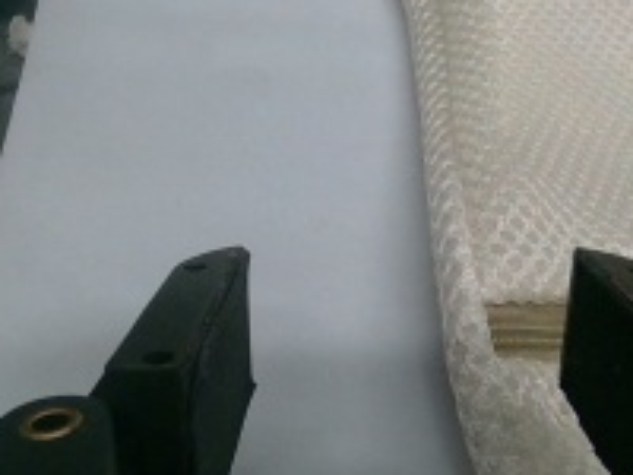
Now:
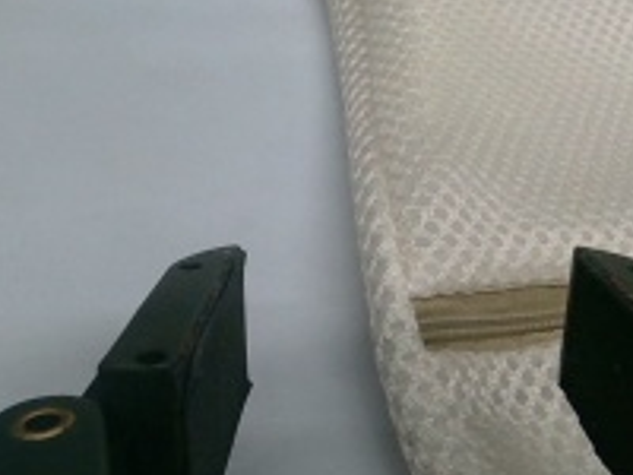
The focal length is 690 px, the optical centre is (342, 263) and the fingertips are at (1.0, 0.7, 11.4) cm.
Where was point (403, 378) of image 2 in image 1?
[473, 380]
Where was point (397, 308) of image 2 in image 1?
[470, 312]
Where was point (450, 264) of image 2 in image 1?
[523, 274]
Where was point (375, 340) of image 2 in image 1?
[446, 342]
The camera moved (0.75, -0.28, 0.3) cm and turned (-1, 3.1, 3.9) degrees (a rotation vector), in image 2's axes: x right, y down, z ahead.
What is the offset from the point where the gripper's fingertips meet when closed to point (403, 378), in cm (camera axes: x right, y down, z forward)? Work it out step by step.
Match in image 1: (473, 380)
Lens distortion: small
Corrected for the turn = (473, 380) rotated by (1, -3.1, -3.9) degrees = (442, 359)
Parallax in x = 442 - 403 = 39 px
Pixels from centre = 442 - 342 = 100 px
Depth = (focal length · move right - pixels from centre · move ahead) / parallax = (690 · 0.75 - 100 · 0.3) / 39 = (517.5 - 30) / 39 = 487.5 / 39 = 12.5 cm
Right of the camera = (x - centre x) · depth / focal length = (403 - 342) · 12.5 / 690 = 1.1 cm
Down from the camera = (y - centre y) · depth / focal length = (378 - 263) · 12.5 / 690 = 2.1 cm
From the fingertips = (right, down, depth) - fingertips = (1.1, 2.1, 12.5) - (1.0, 0.7, 11.4) = (0.1, 1.4, 1.1) cm
Between the fingers? maybe
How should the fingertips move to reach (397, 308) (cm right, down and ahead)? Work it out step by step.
Match in image 1: (470, 312)
Lens distortion: small
Corrected for the turn = (470, 312) rotated by (1, -3.1, -3.9) degrees = (434, 292)
Parallax in x = 434 - 397 = 37 px
Pixels from centre = 434 - 342 = 92 px
Depth = (focal length · move right - pixels from centre · move ahead) / parallax = (690 · 0.75 - 92 · 0.3) / 37 = (517.5 - 27.6) / 37 = 489.9 / 37 = 13.2 cm
Right of the camera = (x - centre x) · depth / focal length = (397 - 342) · 13.2 / 690 = 1.1 cm
Down from the camera = (y - centre y) · depth / focal length = (308 - 263) · 13.2 / 690 = 0.9 cm
From the fingertips = (right, down, depth) - fingertips = (1.1, 0.9, 13.2) - (1.0, 0.7, 11.4) = (0.1, 0.2, 1.8) cm
Between the fingers? no
